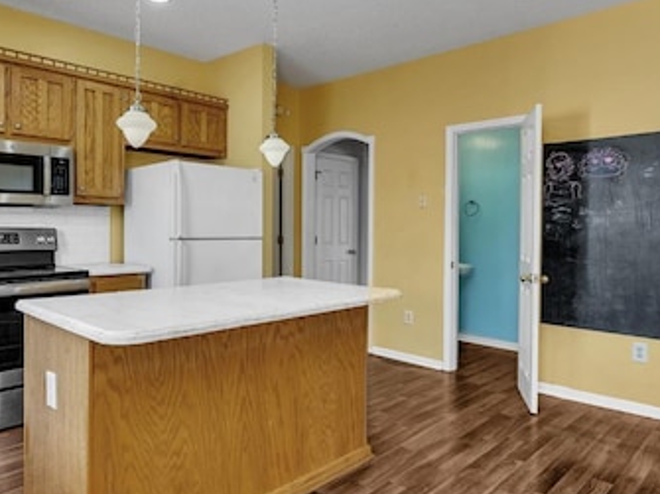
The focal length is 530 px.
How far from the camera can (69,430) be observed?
1.85m

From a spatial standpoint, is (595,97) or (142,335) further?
(595,97)

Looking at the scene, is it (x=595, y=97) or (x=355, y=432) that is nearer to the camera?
(x=355, y=432)

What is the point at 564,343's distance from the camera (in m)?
3.98

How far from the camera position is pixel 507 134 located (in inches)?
213

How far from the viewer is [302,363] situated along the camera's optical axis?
8.15 ft

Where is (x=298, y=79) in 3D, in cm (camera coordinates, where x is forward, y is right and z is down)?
(527, -33, -169)

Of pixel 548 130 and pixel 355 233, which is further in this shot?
pixel 355 233

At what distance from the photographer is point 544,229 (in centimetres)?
406

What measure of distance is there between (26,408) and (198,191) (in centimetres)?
192

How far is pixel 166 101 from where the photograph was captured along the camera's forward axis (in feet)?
13.6

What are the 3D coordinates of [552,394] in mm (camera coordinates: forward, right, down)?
(4023, 1592, 1060)

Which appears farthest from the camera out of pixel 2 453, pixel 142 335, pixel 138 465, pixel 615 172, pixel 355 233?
pixel 355 233

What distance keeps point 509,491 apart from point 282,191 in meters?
3.56

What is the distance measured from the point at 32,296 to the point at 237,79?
2424 mm

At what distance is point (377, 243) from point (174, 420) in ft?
10.8

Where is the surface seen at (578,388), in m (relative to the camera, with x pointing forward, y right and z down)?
(3.92, 1.73, 0.99)

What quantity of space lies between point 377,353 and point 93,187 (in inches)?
115

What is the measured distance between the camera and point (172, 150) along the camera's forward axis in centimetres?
426

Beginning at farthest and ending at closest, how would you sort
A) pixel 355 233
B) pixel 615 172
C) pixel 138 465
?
pixel 355 233 > pixel 615 172 > pixel 138 465

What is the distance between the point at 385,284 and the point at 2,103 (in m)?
3.40

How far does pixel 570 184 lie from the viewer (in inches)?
153

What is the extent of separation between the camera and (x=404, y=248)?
4861 mm
